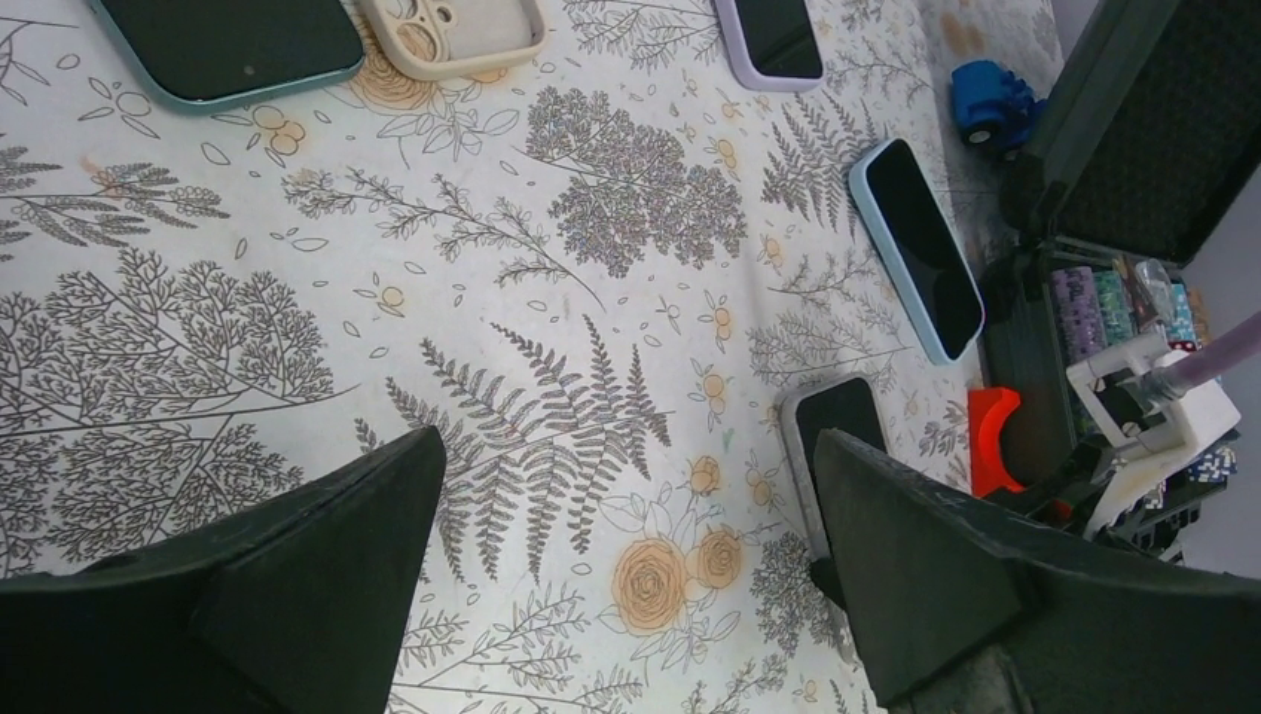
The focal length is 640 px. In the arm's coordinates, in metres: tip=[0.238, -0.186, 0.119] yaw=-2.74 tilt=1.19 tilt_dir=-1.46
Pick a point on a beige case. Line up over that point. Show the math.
Beige case: at (448, 37)
Going straight down, the gripper lands at: (456, 469)
Error right in the image: about -0.018 m
Error up in the image: about 0.172 m
Image right, in the arm's axes = (cos(yaw), sin(yaw)) = (cos(-2.74), sin(-2.74)) = (-0.920, -0.391)
Image up, in the arm's axes = (-sin(yaw), cos(yaw)) = (0.391, -0.920)
Move = error right * image right + error up * image up = -0.018 * (-0.920, -0.391) + 0.172 * (0.391, -0.920) = (0.084, -0.151) m
Target = tip + move = (0.238, -0.186) + (0.084, -0.151) = (0.322, -0.337) m
Distance to move = sqrt(0.084^2 + (-0.151)^2) = 0.173 m
Lined up before moving (within 0.02 m)? 0.173 >= 0.02, so no
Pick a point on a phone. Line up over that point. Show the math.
Phone: at (900, 208)
Going straight down, the gripper lands at: (456, 469)
Error right in the image: about 0.280 m
Error up in the image: about 0.178 m
Image right, in the arm's axes = (cos(yaw), sin(yaw)) = (cos(-2.74), sin(-2.74)) = (-0.920, -0.391)
Image up, in the arm's axes = (-sin(yaw), cos(yaw)) = (0.391, -0.920)
Move = error right * image right + error up * image up = 0.280 * (-0.920, -0.391) + 0.178 * (0.391, -0.920) = (-0.188, -0.273) m
Target = tip + move = (0.238, -0.186) + (-0.188, -0.273) = (0.050, -0.459) m
Distance to move = sqrt((-0.188)^2 + (-0.273)^2) = 0.331 m
Lined up before moving (within 0.02 m)? 0.331 >= 0.02, so no
